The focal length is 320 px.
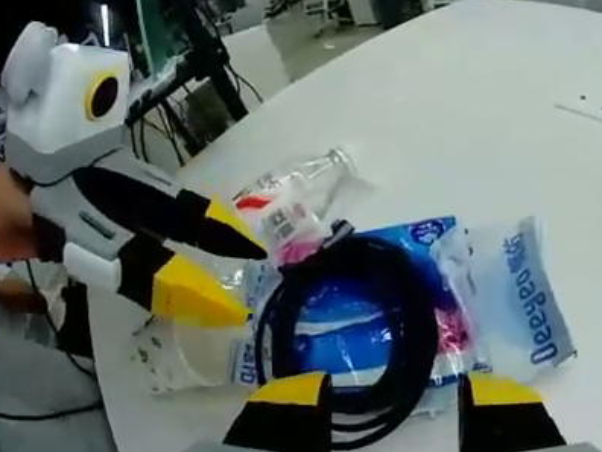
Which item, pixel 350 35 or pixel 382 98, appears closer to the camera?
pixel 382 98

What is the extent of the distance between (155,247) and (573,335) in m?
0.231

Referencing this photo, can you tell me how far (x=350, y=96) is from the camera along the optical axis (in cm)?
43.5

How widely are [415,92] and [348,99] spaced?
0.319 ft

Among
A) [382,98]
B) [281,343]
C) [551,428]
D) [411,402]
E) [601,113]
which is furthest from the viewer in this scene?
[382,98]

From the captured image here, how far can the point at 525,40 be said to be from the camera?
385mm

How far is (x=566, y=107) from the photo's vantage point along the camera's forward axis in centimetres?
24.2

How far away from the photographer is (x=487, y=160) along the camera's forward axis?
0.243 m

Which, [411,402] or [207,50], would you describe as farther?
[207,50]

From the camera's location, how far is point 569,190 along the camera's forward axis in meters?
0.184

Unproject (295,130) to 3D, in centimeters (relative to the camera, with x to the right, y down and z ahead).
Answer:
(-1.1, -13.0, 42.9)

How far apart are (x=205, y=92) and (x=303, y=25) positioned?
10.932 ft

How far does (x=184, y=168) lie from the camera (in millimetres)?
519

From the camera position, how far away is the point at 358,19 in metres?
3.580

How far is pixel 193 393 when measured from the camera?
22.4 centimetres

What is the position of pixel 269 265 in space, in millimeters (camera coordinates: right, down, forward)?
(-24, 29, 237)

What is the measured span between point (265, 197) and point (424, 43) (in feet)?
1.559
